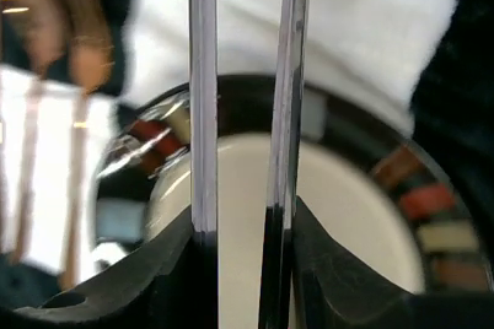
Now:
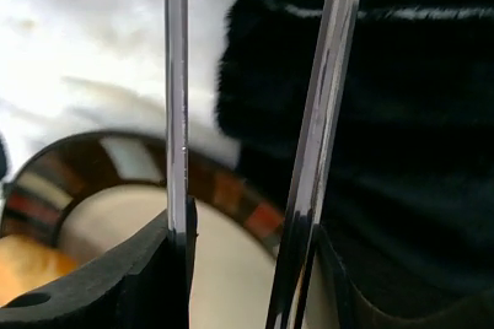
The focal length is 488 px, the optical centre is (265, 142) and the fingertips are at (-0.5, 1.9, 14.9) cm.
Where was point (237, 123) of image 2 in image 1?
[434, 103]
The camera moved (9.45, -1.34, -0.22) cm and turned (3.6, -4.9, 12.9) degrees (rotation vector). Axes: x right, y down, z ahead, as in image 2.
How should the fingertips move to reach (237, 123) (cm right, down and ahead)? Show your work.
In image 1: (434, 103)
Lens distortion: small
Without the rotation = (434, 103) rotated by (-3.6, 4.9, -12.9) degrees = (471, 90)
Parallax in x = 471 - 237 = 234 px
Pixels from centre = 471 - 265 = 206 px
Depth = (focal length × move right - pixels from centre × move ahead) / parallax = (488 × 9.45 - 206 × (-0.22)) / 234 = (4611.6 - (-45.32)) / 234 = 4656.92 / 234 = 19.9 cm
Right of the camera = (x - centre x) × depth / focal length = (237 - 265) × 19.9 / 488 = -1.1 cm
Down from the camera = (y - centre y) × depth / focal length = (123 - 142) × 19.9 / 488 = -0.8 cm
Offset = (right, down, depth) - fingertips = (-1.1, -0.8, 19.9) - (-0.5, 1.9, 14.9) = (-0.6, -2.7, 5.0) cm
Between the fingers? no
